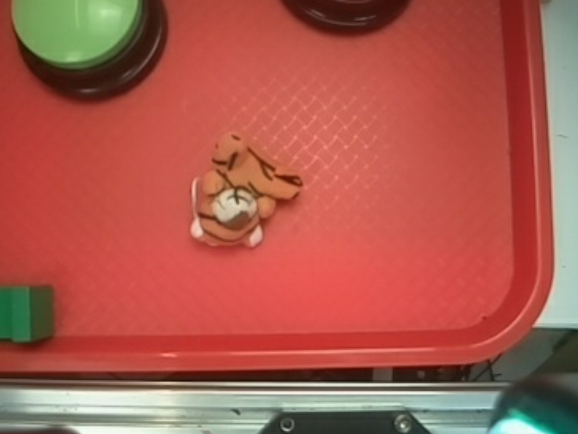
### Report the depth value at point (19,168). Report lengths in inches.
11.9 in.

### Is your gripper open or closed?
I can't tell from this view.

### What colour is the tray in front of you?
The tray is red.

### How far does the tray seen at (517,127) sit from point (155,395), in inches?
10.0 in.

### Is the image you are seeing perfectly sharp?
No, the image is a little soft, though the objects are still easy to make out.

